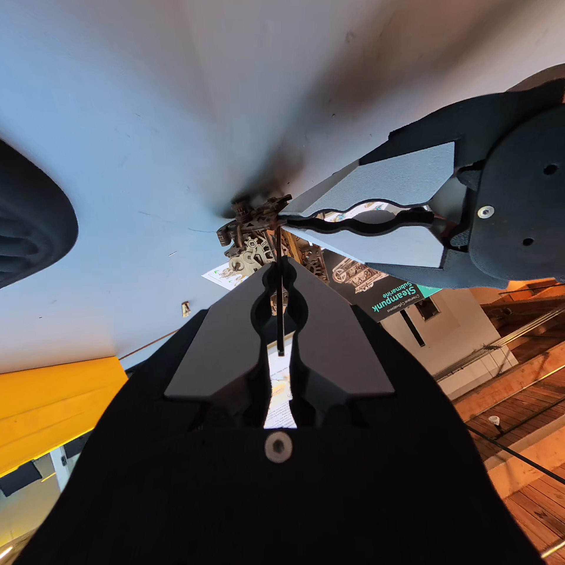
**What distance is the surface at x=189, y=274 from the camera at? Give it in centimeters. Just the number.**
27.3

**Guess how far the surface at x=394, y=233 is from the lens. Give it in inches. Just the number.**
5.2

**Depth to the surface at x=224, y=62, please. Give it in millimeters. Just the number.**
96

